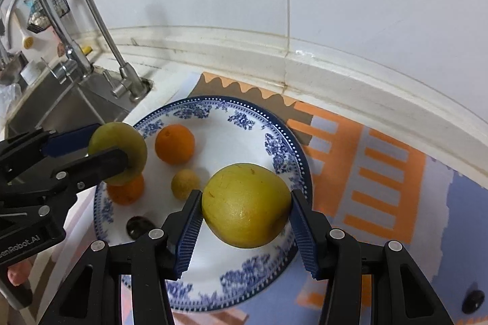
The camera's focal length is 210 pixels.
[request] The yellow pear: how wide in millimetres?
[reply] 45 mm
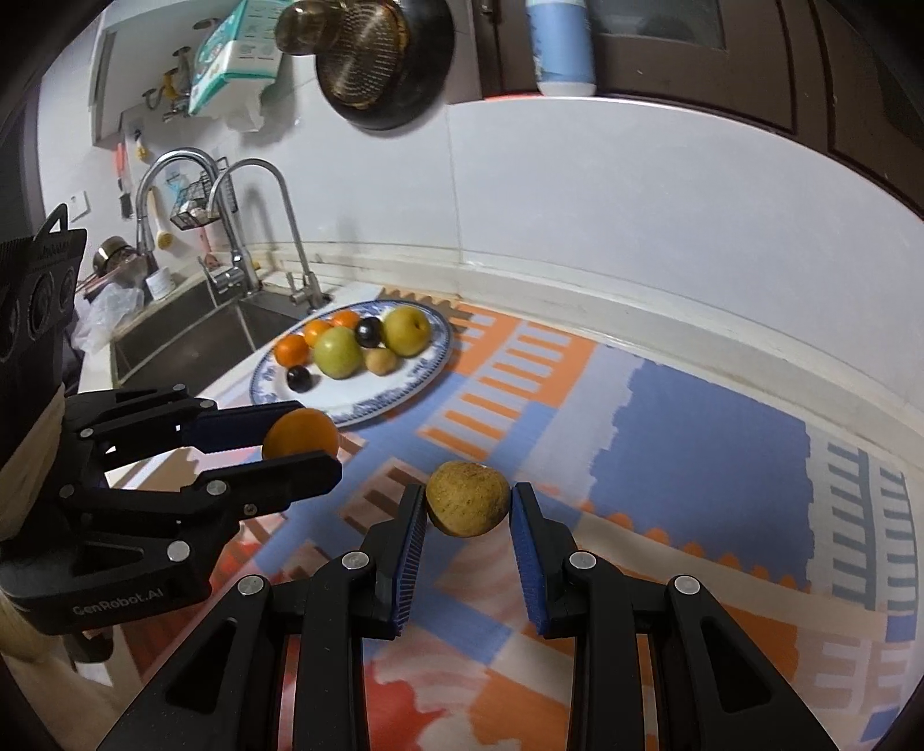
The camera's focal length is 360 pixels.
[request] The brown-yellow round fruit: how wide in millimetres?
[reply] 27 mm
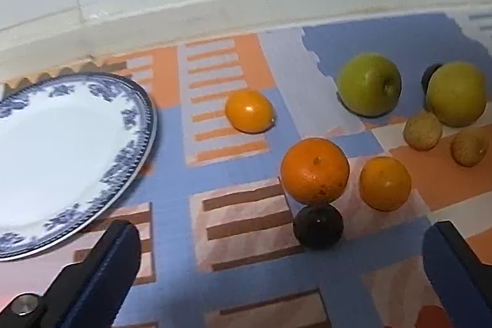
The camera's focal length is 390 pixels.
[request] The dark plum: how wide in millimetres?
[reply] 28 mm
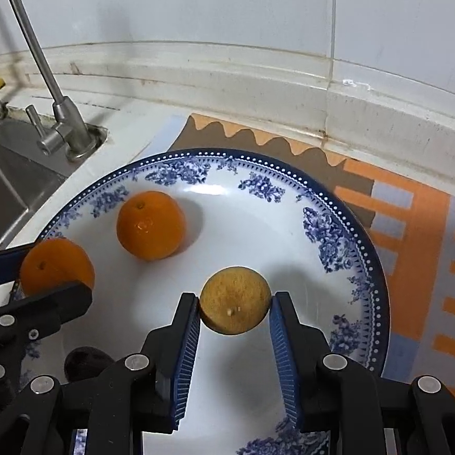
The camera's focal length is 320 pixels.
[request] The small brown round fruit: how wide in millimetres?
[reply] 25 mm
